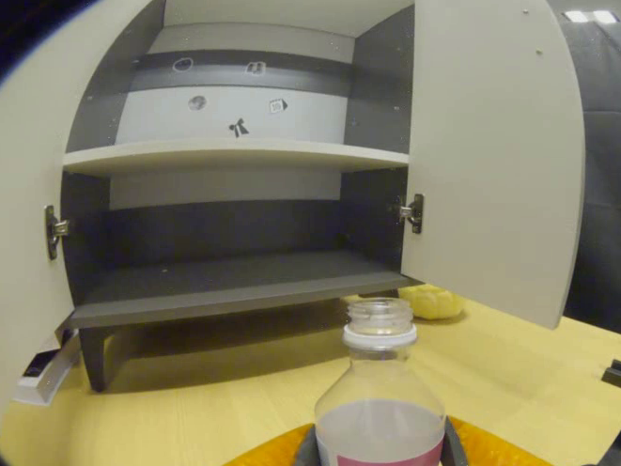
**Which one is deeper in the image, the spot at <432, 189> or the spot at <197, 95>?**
The spot at <197, 95>

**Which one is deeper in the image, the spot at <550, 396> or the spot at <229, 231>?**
The spot at <229, 231>

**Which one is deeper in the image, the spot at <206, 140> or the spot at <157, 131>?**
The spot at <157, 131>

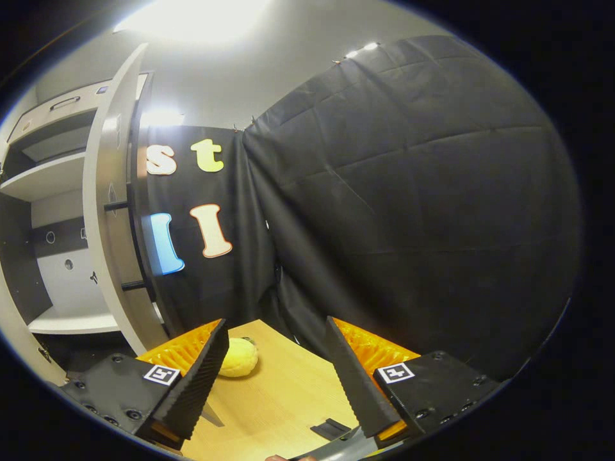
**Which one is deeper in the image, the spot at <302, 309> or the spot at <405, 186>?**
The spot at <302, 309>

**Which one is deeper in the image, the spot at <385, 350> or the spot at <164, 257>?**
The spot at <164, 257>

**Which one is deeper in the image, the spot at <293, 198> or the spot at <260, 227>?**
The spot at <260, 227>

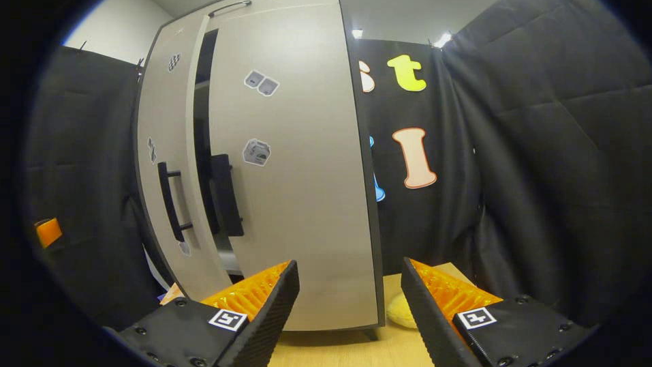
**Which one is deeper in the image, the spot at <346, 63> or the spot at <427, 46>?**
The spot at <427, 46>

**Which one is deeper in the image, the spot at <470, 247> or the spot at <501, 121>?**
The spot at <470, 247>

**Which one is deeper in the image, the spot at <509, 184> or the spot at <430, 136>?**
The spot at <430, 136>

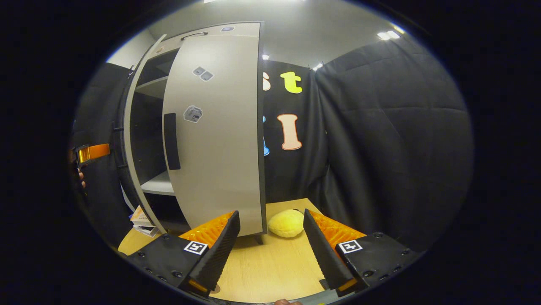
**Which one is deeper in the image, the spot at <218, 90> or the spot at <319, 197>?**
The spot at <319, 197>

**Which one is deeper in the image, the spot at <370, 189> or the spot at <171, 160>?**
The spot at <370, 189>

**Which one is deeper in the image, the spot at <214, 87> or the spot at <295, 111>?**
The spot at <295, 111>

